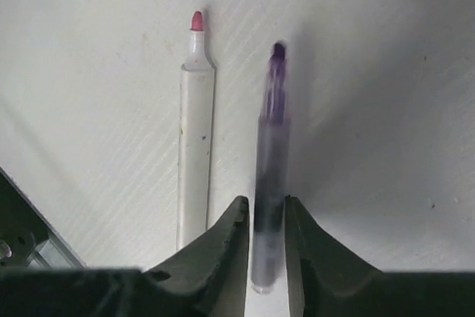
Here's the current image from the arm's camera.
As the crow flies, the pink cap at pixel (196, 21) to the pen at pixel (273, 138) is 4.9 cm.
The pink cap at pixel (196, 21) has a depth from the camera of 13.1 cm.
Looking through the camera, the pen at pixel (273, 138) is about 13.6 cm away.
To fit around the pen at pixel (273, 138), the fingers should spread 1.1 cm.
